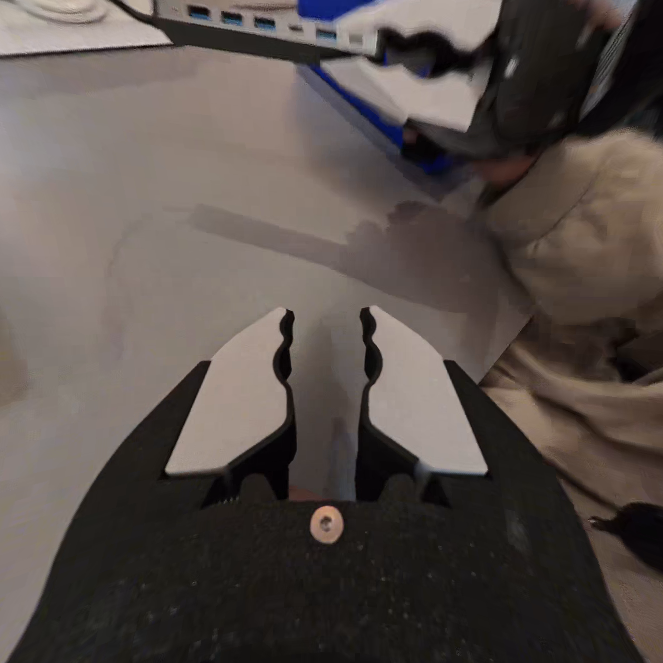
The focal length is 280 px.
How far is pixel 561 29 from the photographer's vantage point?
0.16 meters

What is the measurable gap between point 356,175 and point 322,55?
0.512 ft

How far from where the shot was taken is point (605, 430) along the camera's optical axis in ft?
0.77

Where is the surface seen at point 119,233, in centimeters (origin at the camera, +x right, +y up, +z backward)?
(-17.0, 7.9, -22.3)

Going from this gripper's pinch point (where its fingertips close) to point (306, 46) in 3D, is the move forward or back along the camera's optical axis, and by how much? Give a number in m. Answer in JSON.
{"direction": "forward", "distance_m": 0.020}

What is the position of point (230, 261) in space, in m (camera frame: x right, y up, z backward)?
(-0.086, 0.060, -0.236)

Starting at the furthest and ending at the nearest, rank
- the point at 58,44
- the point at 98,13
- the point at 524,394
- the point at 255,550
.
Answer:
the point at 98,13
the point at 58,44
the point at 524,394
the point at 255,550

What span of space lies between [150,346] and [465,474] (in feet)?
0.67

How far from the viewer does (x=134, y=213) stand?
0.767 feet

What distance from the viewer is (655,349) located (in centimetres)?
27.5

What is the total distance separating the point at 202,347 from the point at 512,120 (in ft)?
0.83

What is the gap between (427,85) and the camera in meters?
0.17

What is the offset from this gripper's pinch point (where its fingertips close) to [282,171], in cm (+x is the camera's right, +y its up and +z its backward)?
(-5.0, 16.1, -15.4)

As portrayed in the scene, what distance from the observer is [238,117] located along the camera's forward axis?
315 mm

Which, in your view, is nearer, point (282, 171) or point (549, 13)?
point (549, 13)

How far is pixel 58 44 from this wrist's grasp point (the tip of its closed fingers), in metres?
0.43

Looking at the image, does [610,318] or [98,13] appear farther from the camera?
[98,13]

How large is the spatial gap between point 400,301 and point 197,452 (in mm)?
226

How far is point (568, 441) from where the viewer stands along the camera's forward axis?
0.24m

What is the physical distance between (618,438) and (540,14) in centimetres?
29.7

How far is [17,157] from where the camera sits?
23.0 cm

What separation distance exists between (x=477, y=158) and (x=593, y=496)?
270 mm

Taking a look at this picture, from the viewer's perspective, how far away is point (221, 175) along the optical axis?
0.27 meters

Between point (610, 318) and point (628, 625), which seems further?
point (610, 318)

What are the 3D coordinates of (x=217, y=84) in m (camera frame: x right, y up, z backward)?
(-0.135, 0.294, -0.331)

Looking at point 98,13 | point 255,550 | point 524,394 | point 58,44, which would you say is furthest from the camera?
point 98,13

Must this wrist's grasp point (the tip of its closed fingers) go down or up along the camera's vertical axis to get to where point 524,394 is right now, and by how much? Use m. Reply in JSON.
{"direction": "down", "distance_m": 0.068}
